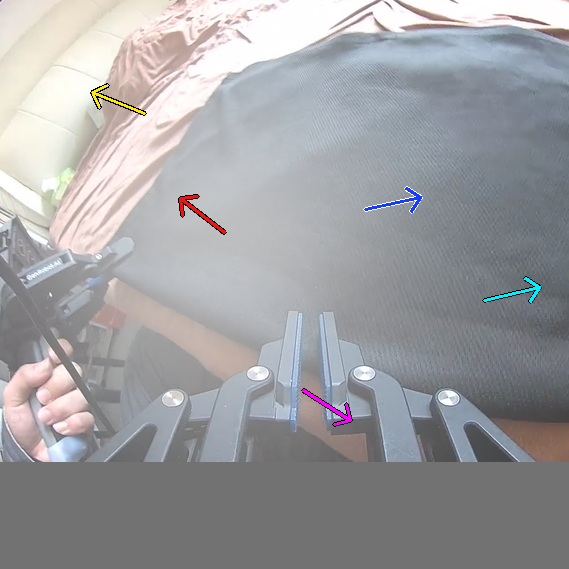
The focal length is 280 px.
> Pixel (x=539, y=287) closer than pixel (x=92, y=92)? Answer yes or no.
yes
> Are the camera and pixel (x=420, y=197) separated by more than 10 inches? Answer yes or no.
no
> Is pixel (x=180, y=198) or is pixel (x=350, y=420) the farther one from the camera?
pixel (x=180, y=198)
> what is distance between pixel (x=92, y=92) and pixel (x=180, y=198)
32.8 inches
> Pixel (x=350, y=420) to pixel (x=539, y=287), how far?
3.6 inches
